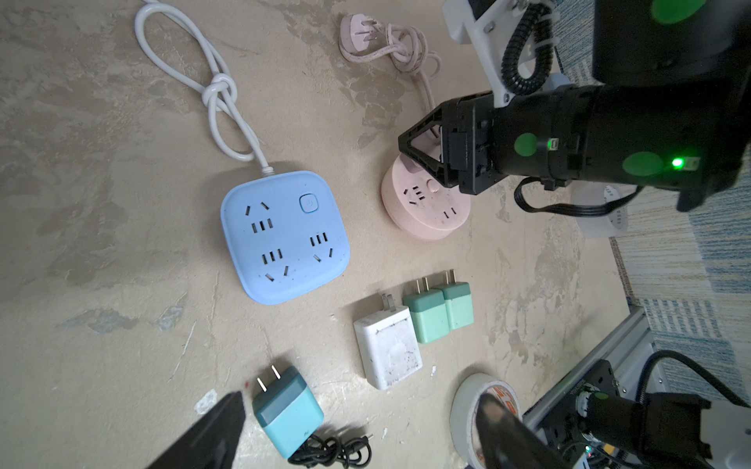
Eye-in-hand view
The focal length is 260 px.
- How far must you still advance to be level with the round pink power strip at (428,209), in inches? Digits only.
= 8.1
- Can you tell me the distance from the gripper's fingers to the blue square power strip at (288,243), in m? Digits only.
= 0.146
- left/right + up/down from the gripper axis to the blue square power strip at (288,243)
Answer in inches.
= left: 2.3, down: 0.9
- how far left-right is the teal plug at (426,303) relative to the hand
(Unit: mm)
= right: 73
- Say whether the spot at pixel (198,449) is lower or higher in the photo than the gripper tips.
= lower
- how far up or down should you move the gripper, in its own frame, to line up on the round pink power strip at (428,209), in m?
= down: 0.026
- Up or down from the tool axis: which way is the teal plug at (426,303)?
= down
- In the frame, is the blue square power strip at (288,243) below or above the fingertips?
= above
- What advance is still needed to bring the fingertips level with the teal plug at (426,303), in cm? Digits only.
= 15.3
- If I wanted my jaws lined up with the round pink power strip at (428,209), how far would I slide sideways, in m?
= right: 0.079
